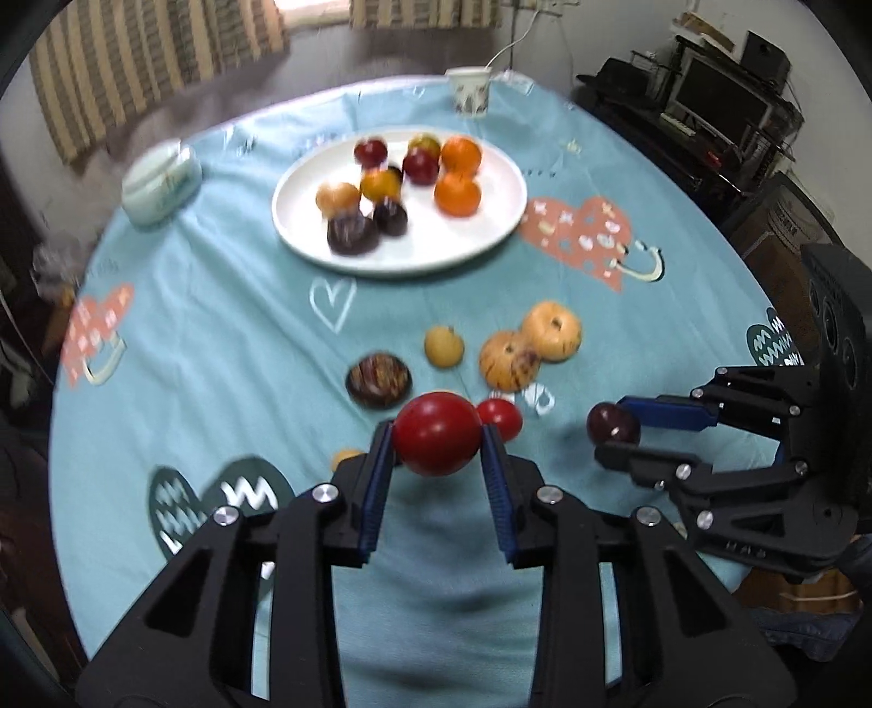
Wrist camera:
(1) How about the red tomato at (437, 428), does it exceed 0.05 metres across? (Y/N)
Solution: N
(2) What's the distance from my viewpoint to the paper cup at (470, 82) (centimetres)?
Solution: ~38.6 centimetres
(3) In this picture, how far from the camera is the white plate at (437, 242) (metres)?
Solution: ~0.292 metres
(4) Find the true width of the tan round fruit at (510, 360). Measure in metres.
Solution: ~0.038 metres
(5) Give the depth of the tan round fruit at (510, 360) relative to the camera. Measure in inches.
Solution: ~8.3 inches
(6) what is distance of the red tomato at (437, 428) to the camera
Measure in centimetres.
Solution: ~11.0 centimetres
